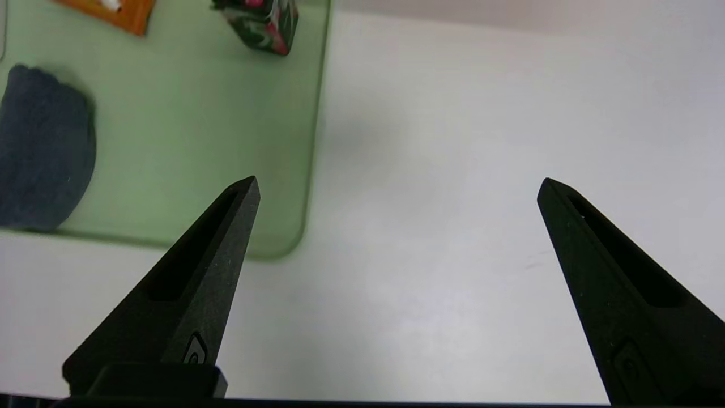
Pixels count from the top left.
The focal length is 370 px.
d(the point at (41, 268), the point at (311, 298)) (mm)	233
the point at (41, 268) camera distance (mm)	314
camera-to-point at (109, 110) distance (mm)	320
the point at (311, 298) camera distance (mm)	321
camera-to-point at (180, 173) distance (mm)	320
